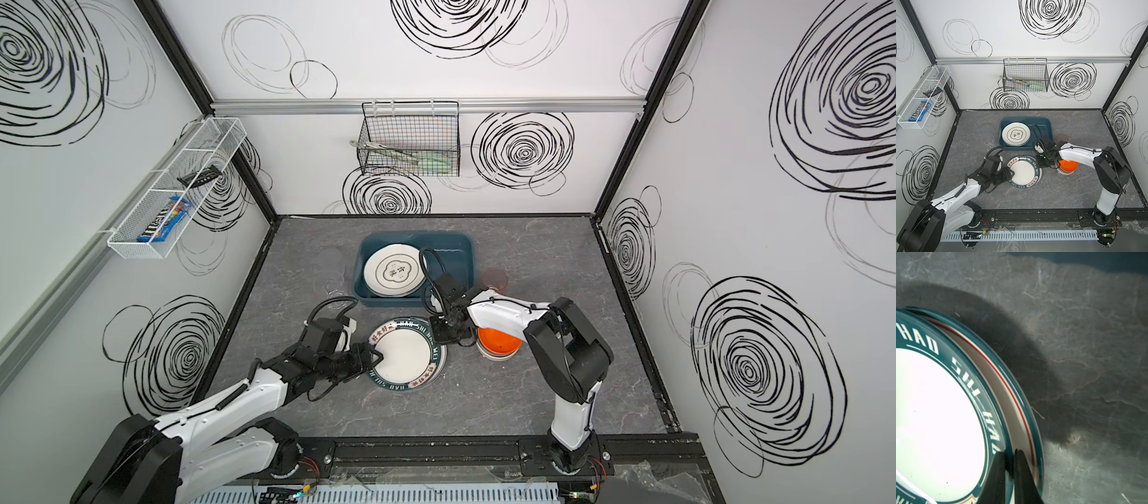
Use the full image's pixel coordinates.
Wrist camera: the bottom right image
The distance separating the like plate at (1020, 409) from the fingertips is 3.7 centimeters.
